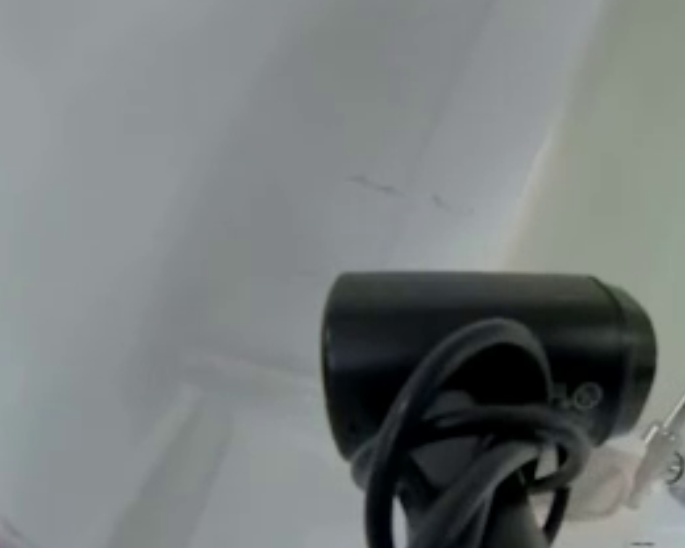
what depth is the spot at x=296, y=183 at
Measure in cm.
37.7 cm
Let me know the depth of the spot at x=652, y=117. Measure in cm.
44.5 cm
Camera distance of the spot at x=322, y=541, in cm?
22.1 cm
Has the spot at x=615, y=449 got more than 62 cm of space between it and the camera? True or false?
false
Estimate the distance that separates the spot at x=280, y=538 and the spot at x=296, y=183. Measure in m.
0.288 m
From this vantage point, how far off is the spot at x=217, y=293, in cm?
39.6 cm
